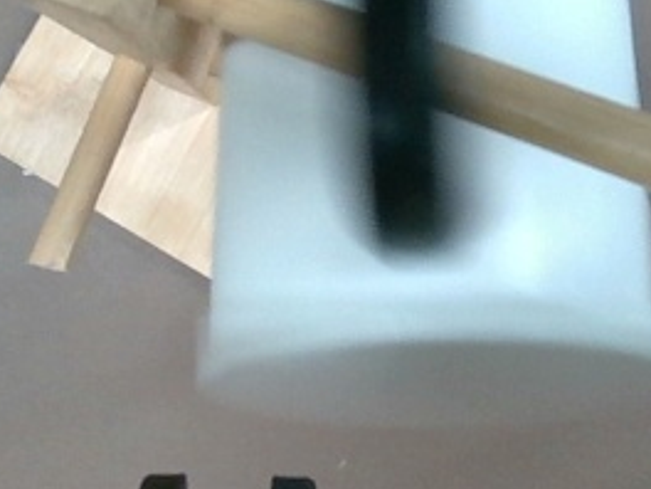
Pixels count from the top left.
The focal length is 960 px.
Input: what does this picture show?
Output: a close-up of a pale, cup-like object beside a wooden stand with round pegs, over a plain greyish-brown surface.
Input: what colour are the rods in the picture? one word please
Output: tan
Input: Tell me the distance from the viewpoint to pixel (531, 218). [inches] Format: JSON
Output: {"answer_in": 6.3}
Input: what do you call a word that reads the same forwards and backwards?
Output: a palindrome
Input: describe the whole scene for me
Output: a large, blurry white object that looks like a cup or container fills much of the view, with a dark shape in front of it. a wooden rod crosses the top, and there's a wooden stand with a flat base and another peg at the left. it all sits over a plain greyish-brown surface, with two small dark tips at the bottom edge.
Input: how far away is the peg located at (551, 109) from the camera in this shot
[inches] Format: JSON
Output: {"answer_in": 5.3}
